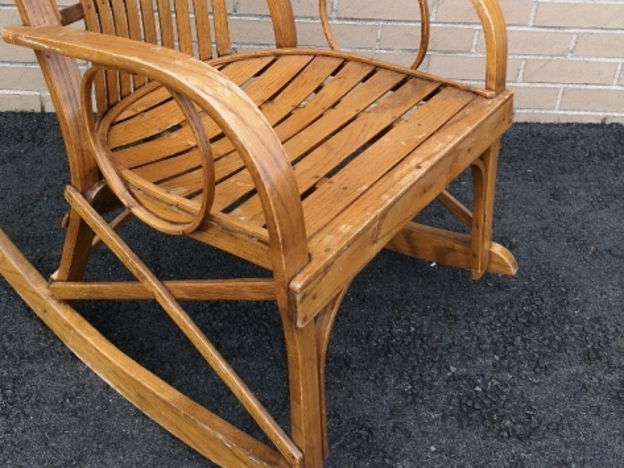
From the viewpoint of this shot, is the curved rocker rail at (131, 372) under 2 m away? yes
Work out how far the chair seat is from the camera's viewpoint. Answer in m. about 1.65 m
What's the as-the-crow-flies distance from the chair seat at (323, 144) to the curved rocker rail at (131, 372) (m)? about 0.38 m
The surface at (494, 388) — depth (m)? about 1.72 m
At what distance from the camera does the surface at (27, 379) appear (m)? about 1.73 m
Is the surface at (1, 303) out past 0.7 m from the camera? yes
